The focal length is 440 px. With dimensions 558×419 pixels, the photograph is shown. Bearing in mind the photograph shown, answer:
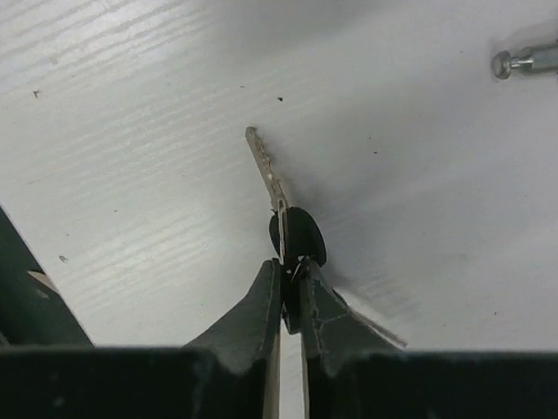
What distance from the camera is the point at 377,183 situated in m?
0.160

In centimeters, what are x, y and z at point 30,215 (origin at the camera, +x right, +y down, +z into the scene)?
(-9.0, 0.2, 16.0)

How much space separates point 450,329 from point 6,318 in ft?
0.606

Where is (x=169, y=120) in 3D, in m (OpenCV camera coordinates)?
(-0.038, -0.031, 0.152)

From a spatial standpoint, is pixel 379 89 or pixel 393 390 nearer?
pixel 393 390

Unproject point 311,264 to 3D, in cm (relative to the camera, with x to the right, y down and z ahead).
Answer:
(1.1, 1.7, 13.7)

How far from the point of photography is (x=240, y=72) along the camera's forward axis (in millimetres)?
148

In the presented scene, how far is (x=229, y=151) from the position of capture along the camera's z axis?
15.6 cm

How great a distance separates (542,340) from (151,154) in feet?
0.587

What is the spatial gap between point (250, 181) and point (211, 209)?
0.018 m

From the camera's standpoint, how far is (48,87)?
0.148 m

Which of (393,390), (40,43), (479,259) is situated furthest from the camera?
(479,259)

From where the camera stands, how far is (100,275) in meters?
0.168

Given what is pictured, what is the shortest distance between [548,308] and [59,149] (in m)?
0.202

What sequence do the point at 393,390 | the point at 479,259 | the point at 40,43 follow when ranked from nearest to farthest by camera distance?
1. the point at 393,390
2. the point at 40,43
3. the point at 479,259

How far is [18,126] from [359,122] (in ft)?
0.385

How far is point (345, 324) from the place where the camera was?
0.089m

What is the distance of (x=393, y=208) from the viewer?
0.535 feet

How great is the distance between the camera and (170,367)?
0.112 ft

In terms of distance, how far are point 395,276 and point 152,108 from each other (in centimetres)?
11.0

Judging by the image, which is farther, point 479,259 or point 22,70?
point 479,259

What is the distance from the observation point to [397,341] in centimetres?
18.0
